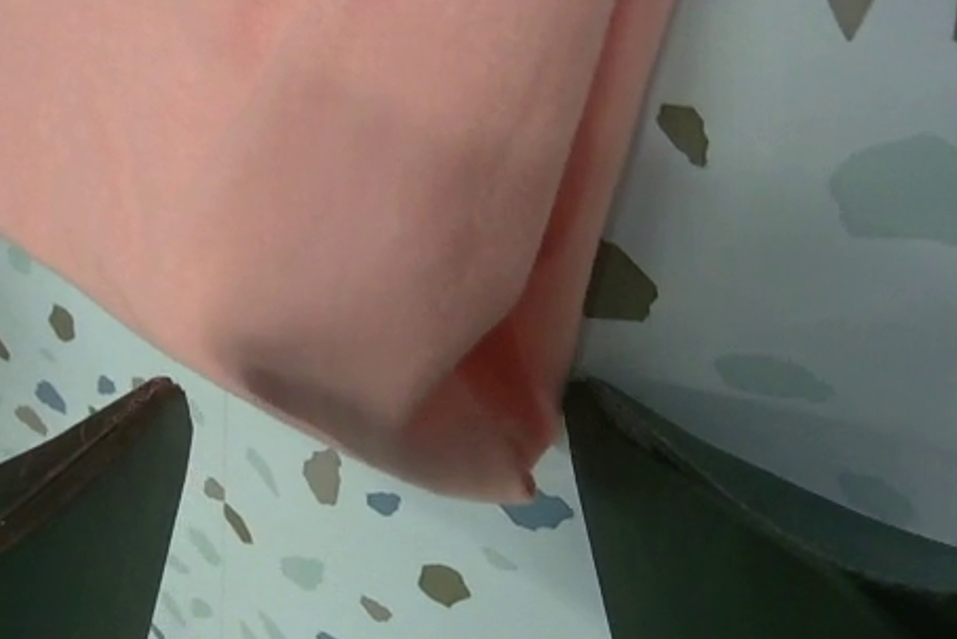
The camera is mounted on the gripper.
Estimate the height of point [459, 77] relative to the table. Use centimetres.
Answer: 2.3 cm
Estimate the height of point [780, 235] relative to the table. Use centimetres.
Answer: 0.0 cm
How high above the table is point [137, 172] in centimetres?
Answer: 1.7 cm
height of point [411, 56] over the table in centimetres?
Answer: 2.2 cm
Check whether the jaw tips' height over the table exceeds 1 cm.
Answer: Yes
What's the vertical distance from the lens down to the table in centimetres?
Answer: 11.9 cm
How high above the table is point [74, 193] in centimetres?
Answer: 1.7 cm
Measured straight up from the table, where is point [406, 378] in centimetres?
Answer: 3.2 cm
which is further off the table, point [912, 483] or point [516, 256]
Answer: Point [516, 256]
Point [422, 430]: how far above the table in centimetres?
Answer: 3.0 cm
